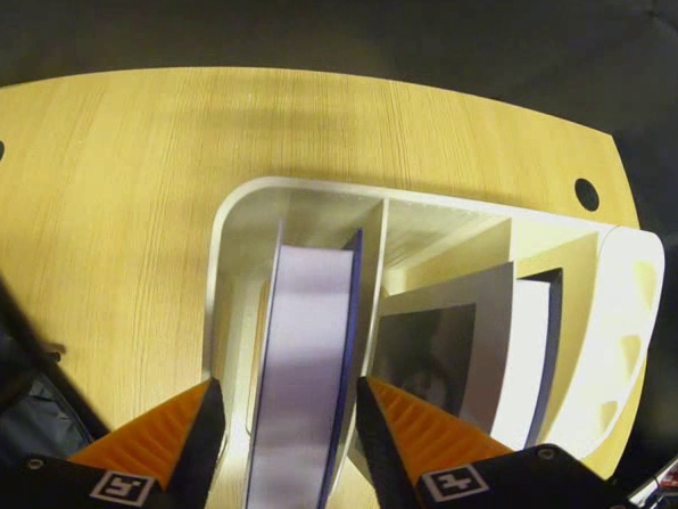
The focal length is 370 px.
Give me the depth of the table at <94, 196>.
13.2 inches

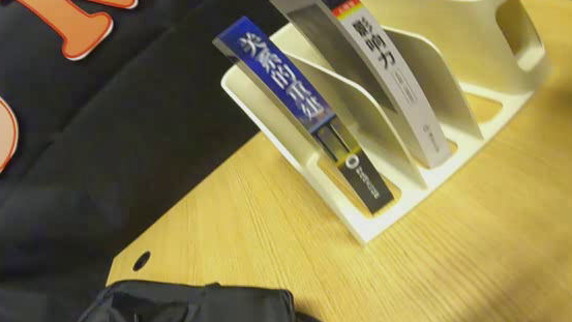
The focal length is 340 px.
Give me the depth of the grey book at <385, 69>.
11.3 inches

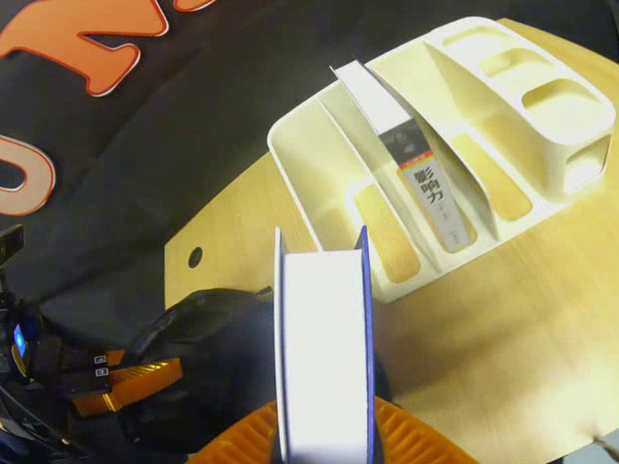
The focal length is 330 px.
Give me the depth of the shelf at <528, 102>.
10.2 inches

